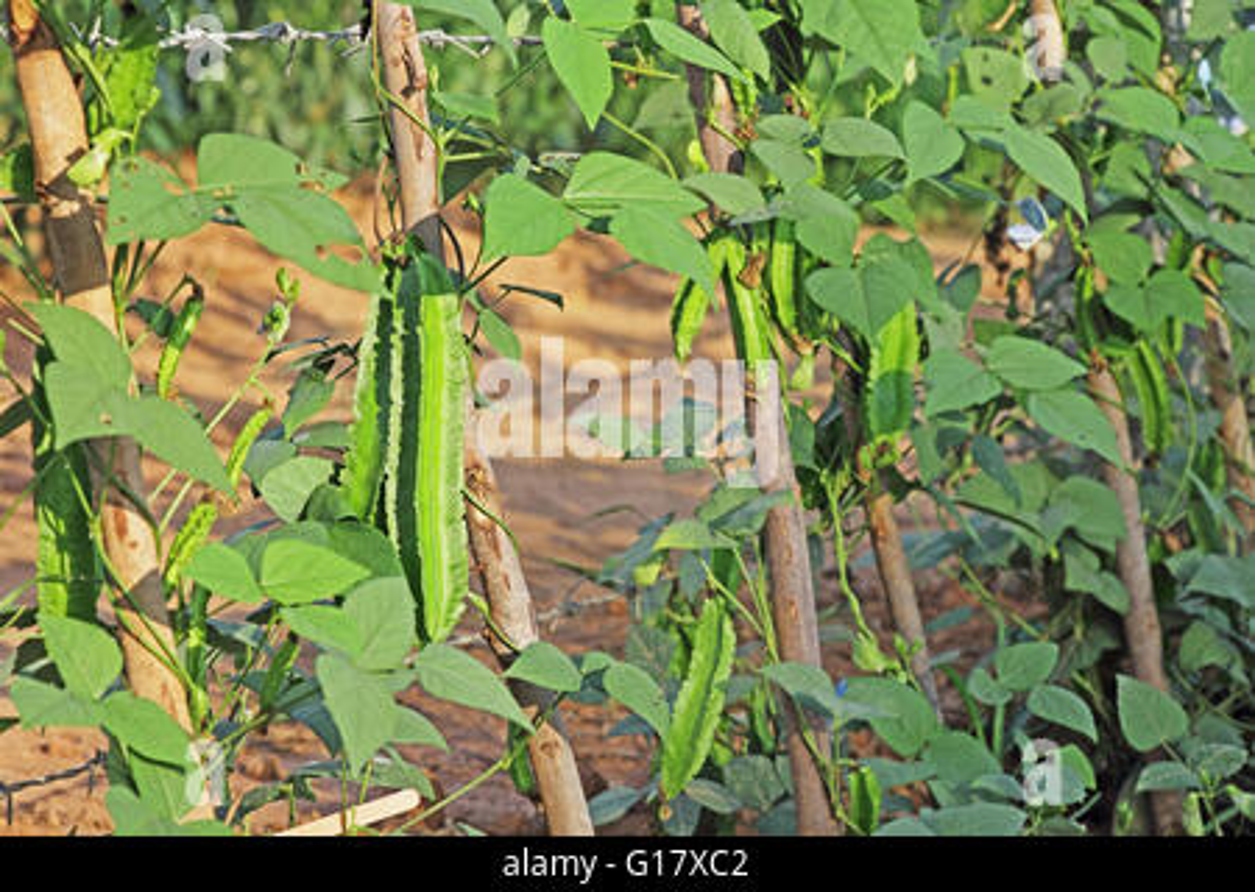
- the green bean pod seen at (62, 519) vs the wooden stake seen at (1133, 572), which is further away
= wooden stake
